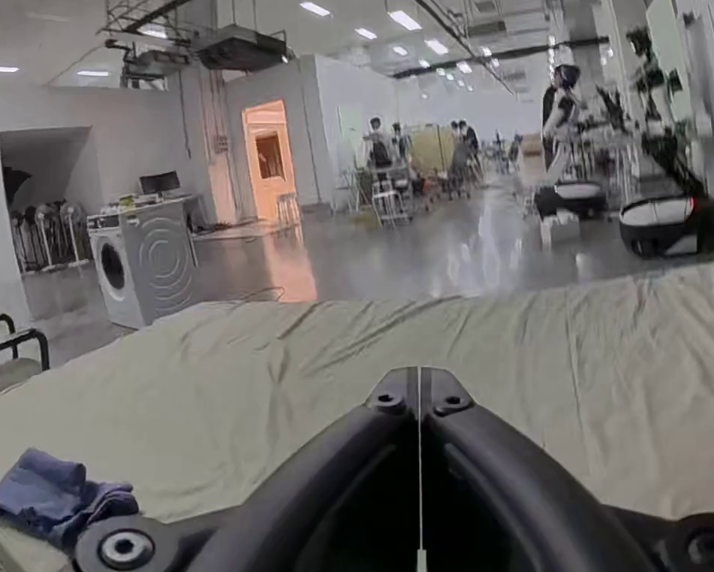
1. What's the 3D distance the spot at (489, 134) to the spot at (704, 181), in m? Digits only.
4.35
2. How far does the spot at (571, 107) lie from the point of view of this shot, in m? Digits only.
3.41
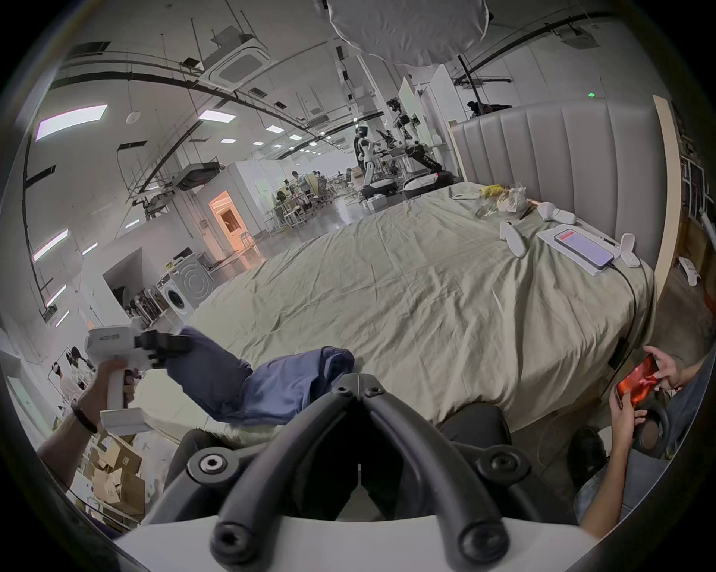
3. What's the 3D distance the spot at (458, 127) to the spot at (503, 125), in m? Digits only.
0.40
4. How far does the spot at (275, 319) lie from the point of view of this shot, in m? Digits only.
0.60
